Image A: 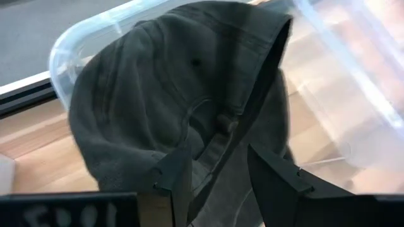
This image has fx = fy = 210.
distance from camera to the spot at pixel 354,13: 14.2 in.
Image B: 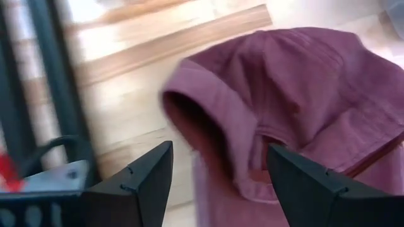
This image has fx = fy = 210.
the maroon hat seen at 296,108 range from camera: 6.2 in.
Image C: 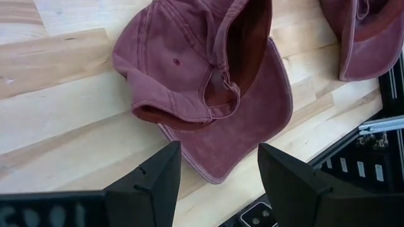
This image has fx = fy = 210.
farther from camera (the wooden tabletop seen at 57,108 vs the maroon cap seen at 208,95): The maroon cap.
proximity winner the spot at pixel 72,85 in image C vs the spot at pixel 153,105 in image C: The spot at pixel 153,105 in image C.
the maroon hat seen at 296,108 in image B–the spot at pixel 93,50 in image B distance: 8.0 in.
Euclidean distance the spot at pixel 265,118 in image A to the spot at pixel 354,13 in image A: 12.3 in.
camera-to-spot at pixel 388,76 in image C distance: 17.4 in.
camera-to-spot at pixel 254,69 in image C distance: 9.7 in.
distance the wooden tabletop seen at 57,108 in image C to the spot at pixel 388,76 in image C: 23.7 in.
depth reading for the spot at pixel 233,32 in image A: 6.7 in.
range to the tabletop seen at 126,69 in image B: 8.1 in.
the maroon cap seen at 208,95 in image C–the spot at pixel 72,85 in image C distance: 5.8 in.
